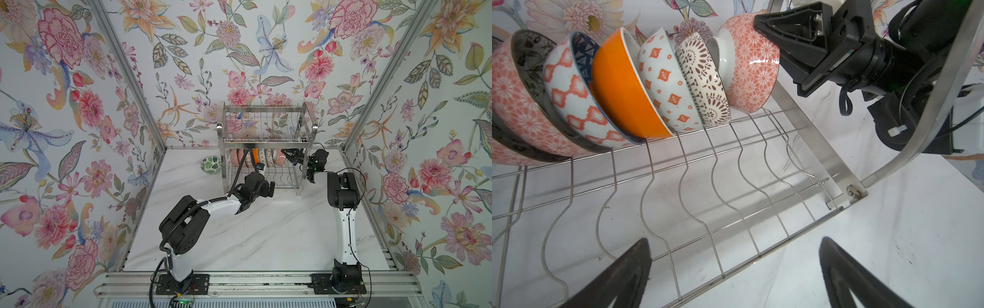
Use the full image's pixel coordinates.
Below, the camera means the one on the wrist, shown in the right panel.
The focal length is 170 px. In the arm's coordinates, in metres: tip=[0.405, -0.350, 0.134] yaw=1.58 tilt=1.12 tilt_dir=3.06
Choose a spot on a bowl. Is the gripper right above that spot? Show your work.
Bowl: at (753, 75)
Where the gripper would land: (716, 267)
Offset right in the picture: about 0.018 m
Offset up in the picture: about 0.154 m
Picture right, in the arm's axes = (cos(yaw), sin(yaw)) = (cos(1.58), sin(1.58)) = (-0.009, 1.000)
Picture up, in the arm's axes = (-sin(yaw), cos(yaw)) = (-1.000, -0.009)
Move = offset right * picture right + offset up * picture up = 0.018 * (-0.009, 1.000) + 0.154 * (-1.000, -0.009) = (-0.154, 0.017) m
Goal = tip + move = (0.405, -0.350) + (-0.154, 0.017) = (0.251, -0.333) m
Distance to move = sqrt((-0.154)^2 + 0.017^2) = 0.155 m
Lined up (within 0.02 m)? 0.155 >= 0.02, so no
